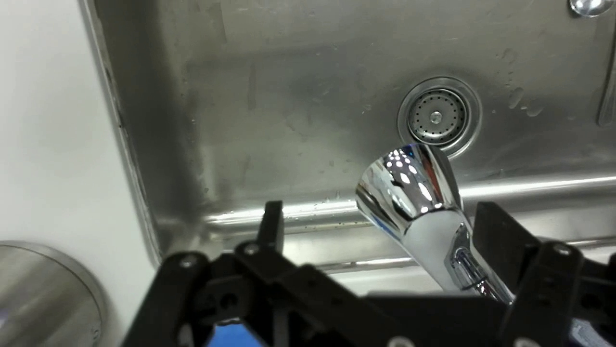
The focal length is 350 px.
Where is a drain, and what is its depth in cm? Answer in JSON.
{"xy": [439, 112], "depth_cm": 48.7}
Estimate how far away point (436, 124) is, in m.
0.492
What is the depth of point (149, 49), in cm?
42.0
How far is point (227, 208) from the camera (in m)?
0.511
